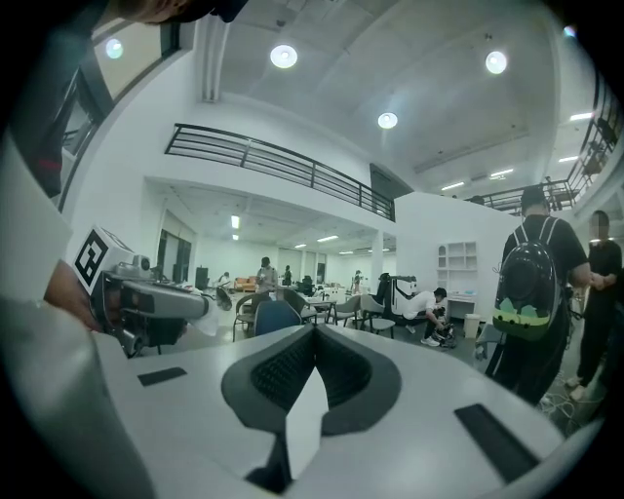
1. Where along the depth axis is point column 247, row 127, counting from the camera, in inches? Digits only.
115.7
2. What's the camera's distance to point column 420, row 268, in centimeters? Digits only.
390.8
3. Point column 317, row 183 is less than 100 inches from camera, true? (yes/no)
No.
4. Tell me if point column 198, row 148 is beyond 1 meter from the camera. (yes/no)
Yes.
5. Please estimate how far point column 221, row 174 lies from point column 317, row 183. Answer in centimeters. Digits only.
224.3
